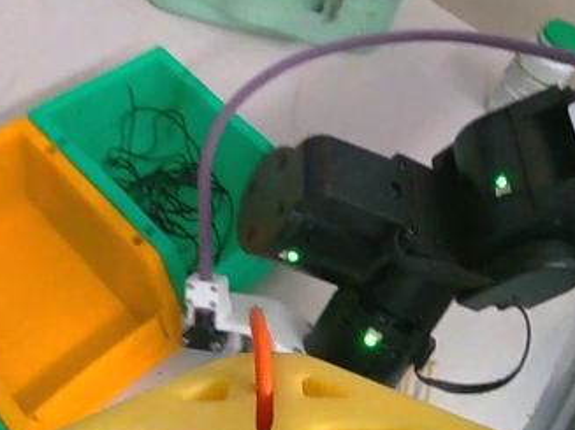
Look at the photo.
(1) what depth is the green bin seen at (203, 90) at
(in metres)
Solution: 0.506 m
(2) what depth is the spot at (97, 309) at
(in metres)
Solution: 0.477 m
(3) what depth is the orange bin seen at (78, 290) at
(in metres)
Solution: 0.481 m
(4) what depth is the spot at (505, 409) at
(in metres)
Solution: 0.522 m
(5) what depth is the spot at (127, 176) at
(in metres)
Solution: 0.525 m
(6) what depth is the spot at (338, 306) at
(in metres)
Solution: 0.385 m
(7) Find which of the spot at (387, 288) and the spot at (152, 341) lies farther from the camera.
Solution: the spot at (152, 341)
